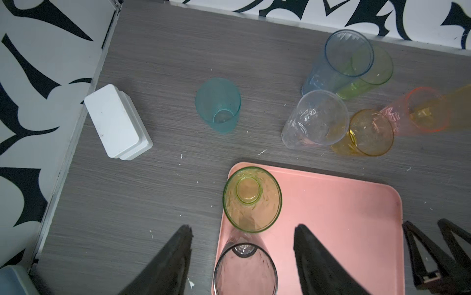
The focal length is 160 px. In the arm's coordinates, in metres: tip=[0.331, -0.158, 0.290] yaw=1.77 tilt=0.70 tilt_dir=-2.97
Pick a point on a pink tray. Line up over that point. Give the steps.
Pink tray: at (350, 211)
Where the gripper would land: (237, 196)
Offset right in the image ~ 0.251 m
Offset up in the image ~ -0.032 m
Image right, in the arm's axes = (cos(yaw), sin(yaw)) = (cos(1.77), sin(1.77)) = (-0.198, 0.980)
Image up, in the arm's axes = (-sin(yaw), cos(yaw)) = (-0.980, -0.198)
Move = offset right * image right + offset up * image up = 0.251 * (-0.198, 0.980) + (-0.032) * (-0.980, -0.198) = (-0.018, 0.252) m
Target = tip + move = (0.331, -0.158) + (-0.018, 0.252) = (0.313, 0.094) m
Distance to move = sqrt((-0.018)**2 + 0.252**2) = 0.253 m
Lined up before moving (within 0.02 m)? 0.253 >= 0.02, so no
